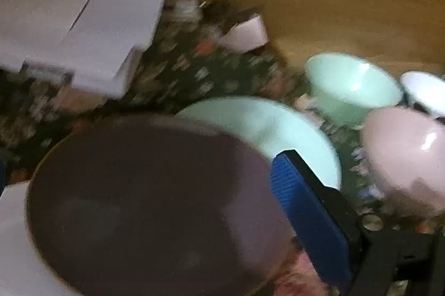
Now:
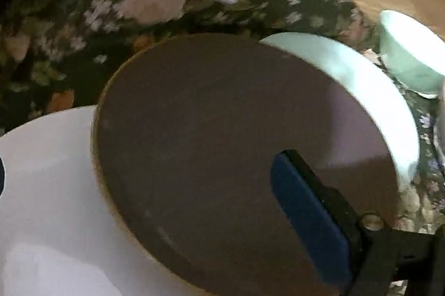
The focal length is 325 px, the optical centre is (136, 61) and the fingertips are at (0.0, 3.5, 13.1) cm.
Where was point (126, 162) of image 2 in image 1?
[55, 228]
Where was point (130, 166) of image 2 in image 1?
[58, 230]
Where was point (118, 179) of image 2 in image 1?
[49, 242]
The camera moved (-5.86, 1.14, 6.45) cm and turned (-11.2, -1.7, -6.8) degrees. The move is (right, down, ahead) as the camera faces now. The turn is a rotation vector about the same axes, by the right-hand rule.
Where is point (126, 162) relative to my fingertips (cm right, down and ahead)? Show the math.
In image 1: (55, 228)
Lens distortion: too large to triangulate
Estimated depth ≈ 14.8 cm
Right of the camera ≈ -0.5 cm
Down from the camera ≈ 4.8 cm
Offset = (right, down, depth) − fingertips = (-0.5, 4.8, 14.8) − (0.0, 3.5, 13.1) = (-0.5, 1.3, 1.7) cm
Would closing now pinch that exact spot? maybe
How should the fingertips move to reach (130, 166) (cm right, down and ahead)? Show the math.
In image 1: (58, 230)
Lens distortion: too large to triangulate
Estimated depth ≈ 14.7 cm
Right of the camera ≈ -0.3 cm
Down from the camera ≈ 5.0 cm
Offset = (right, down, depth) − fingertips = (-0.3, 5.0, 14.7) − (0.0, 3.5, 13.1) = (-0.3, 1.5, 1.6) cm
Would closing now pinch that exact spot? no
